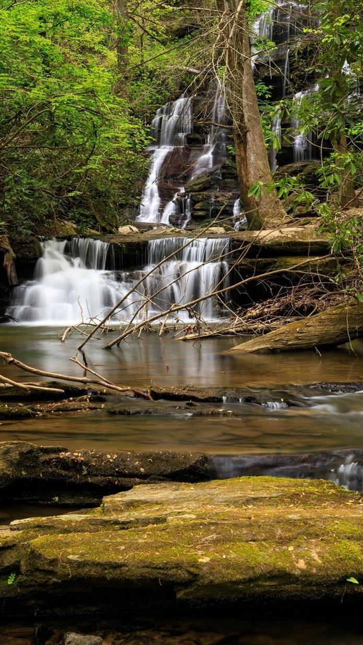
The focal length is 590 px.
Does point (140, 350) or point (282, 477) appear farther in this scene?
point (140, 350)

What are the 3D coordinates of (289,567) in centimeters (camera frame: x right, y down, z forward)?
(51, 115, 277)

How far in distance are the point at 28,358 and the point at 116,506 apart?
674cm

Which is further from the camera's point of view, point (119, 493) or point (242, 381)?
point (242, 381)

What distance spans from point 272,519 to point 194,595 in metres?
0.59

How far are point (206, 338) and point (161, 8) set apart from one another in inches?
432

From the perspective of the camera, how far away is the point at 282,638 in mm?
2675

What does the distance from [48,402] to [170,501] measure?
3007 millimetres

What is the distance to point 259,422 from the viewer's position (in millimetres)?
5922

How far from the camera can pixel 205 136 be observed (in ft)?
92.3

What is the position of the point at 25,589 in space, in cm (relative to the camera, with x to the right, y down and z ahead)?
(-73, 125, 280)

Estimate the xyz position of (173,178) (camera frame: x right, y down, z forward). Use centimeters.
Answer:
(-34, -627, 2597)

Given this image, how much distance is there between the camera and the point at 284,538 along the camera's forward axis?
2920 mm

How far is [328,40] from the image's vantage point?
5982mm

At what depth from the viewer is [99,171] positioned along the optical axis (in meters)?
15.0

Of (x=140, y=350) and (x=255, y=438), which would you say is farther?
(x=140, y=350)

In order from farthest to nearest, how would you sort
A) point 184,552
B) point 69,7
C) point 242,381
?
point 69,7, point 242,381, point 184,552

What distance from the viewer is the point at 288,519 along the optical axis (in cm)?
310

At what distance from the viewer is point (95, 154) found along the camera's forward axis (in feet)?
48.4

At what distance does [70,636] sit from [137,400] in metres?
4.02

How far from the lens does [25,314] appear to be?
15.4m

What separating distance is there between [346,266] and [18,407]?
8390 millimetres

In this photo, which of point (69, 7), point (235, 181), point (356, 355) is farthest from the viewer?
point (235, 181)
